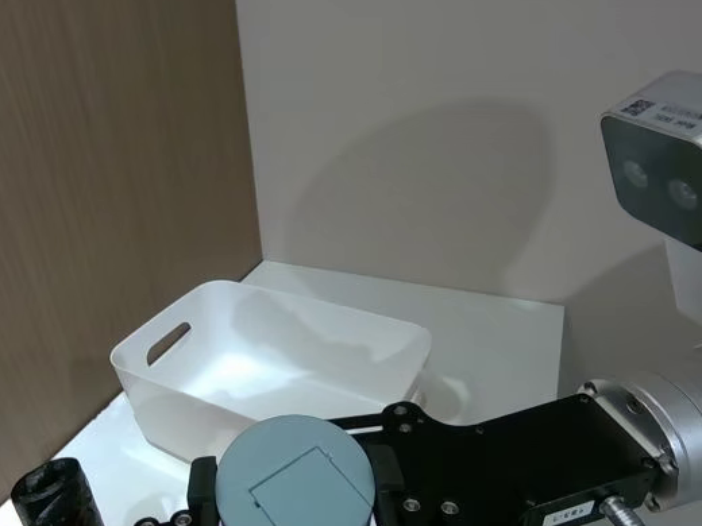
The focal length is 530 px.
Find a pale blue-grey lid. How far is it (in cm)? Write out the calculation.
Pixel: (294, 484)
Opposite edges: (218, 499), (373, 499)
Apparent span = 373 - 218 = 155 px
Physical span ≈ 4.8 cm
Depth = focal length * physical span / apparent span = 530 * 4.8 / 155 = 16.4 cm
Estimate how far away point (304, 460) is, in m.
0.17
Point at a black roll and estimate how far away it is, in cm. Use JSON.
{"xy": [51, 498], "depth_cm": 34.4}
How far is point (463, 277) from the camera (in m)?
0.80
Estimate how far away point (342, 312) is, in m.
0.60
